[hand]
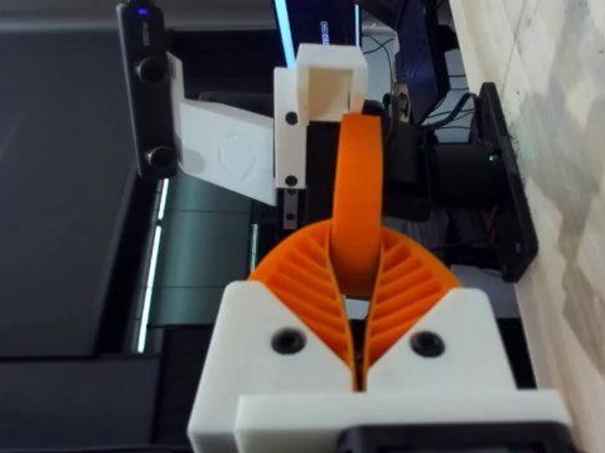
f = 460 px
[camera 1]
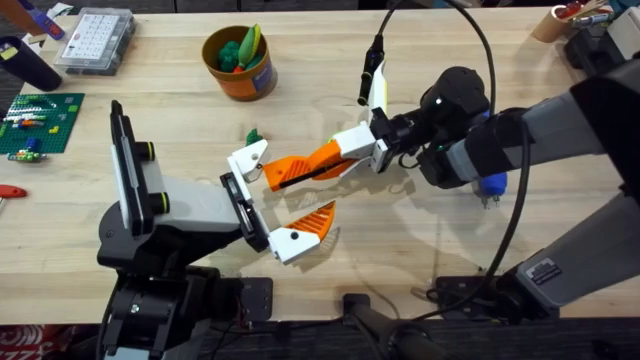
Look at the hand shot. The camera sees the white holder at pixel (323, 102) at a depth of 0.22 meters.
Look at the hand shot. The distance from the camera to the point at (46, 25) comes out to 3.39 meters.
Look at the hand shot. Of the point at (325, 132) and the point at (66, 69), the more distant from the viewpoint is the point at (66, 69).
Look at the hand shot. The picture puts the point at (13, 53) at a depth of 3.29 meters.
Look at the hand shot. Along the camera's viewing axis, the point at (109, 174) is 2.86 meters out.
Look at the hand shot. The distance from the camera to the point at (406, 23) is 0.98 meters.
